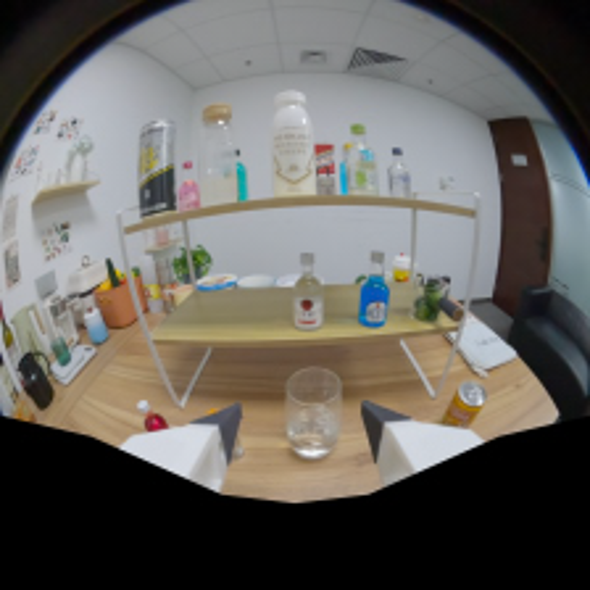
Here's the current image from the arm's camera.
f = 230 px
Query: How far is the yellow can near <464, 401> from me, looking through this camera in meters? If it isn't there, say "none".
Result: 0.216 m
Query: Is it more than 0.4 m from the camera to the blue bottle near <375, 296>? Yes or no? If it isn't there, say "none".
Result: No
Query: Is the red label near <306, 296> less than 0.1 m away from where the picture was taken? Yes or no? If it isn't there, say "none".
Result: No
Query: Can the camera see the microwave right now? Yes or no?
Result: No
